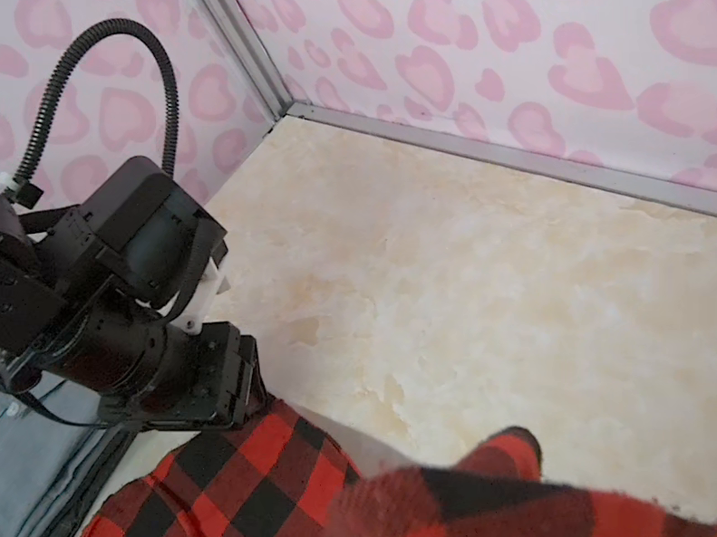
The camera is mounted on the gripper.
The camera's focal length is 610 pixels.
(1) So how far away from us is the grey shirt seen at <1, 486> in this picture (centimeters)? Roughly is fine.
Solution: 53 cm.
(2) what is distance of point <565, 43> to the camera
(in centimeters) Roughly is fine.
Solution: 47 cm.
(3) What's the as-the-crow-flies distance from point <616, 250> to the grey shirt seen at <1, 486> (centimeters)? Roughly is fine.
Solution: 54 cm.
